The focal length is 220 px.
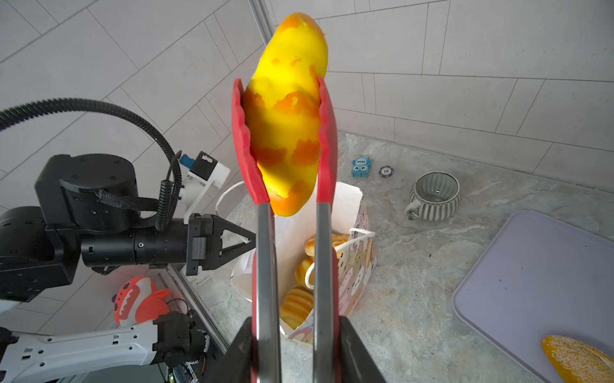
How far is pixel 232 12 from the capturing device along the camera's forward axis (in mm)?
617

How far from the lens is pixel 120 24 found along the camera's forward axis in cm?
47.8

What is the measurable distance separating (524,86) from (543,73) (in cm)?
2.9

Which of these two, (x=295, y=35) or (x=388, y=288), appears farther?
(x=388, y=288)

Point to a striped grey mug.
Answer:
(434,196)

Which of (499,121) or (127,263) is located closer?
(127,263)

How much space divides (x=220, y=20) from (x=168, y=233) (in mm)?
622

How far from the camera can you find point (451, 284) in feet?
1.431

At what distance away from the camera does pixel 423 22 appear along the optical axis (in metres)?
0.439

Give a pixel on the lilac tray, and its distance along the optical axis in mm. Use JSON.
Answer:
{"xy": [531, 282], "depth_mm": 394}

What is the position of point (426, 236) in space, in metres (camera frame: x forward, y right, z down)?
(0.501, 0.304, 0.064)

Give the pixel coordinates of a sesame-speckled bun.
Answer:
(578,359)

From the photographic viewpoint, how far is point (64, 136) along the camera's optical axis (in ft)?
1.569

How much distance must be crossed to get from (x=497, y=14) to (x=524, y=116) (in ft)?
0.651

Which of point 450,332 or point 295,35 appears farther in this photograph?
point 450,332

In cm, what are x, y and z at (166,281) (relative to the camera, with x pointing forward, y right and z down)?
(71.4, -42.7, 23.0)

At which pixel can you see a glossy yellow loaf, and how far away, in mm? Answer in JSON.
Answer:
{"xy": [286, 133], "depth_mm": 114}

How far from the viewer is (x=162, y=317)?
464 mm

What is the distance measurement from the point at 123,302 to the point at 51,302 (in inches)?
6.71

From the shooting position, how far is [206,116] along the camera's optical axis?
2.202 ft

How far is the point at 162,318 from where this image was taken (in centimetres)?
46.2
